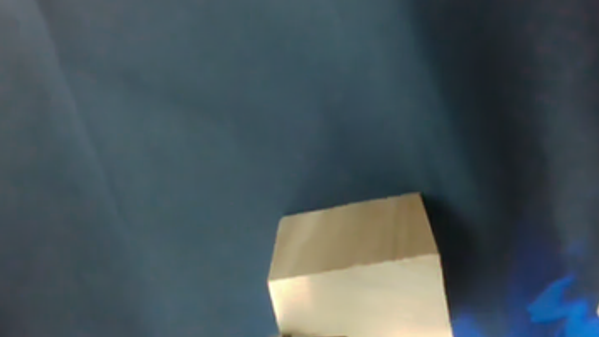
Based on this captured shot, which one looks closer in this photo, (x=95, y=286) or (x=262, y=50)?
(x=262, y=50)

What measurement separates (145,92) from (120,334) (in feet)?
0.360

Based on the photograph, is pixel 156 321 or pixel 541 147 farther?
pixel 156 321

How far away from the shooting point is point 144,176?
1.022ft

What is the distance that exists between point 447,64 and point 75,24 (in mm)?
146

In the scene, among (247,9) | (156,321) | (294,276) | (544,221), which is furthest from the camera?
(156,321)

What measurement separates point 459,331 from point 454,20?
13.2 centimetres

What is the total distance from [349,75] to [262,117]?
0.039 m

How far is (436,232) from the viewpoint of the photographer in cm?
31.3

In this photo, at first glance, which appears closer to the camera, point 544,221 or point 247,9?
point 247,9

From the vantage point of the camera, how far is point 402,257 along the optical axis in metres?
0.257

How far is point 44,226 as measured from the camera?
12.61 inches

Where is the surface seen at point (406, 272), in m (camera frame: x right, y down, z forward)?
(0.036, 0.035, 0.256)

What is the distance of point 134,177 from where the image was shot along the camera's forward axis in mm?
312

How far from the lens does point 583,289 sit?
1.042 feet

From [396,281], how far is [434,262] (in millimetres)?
14

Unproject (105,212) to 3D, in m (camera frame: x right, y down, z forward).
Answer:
(-0.081, 0.018, 0.317)

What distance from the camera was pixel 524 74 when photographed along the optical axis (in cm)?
29.1

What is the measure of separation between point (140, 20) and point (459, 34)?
4.86 inches

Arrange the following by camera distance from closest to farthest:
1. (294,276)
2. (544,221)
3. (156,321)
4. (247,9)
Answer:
(294,276)
(247,9)
(544,221)
(156,321)

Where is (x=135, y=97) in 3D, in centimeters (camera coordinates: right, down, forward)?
(-6.6, -2.8, 30.1)

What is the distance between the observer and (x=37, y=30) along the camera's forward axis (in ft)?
0.968

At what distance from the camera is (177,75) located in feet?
0.977
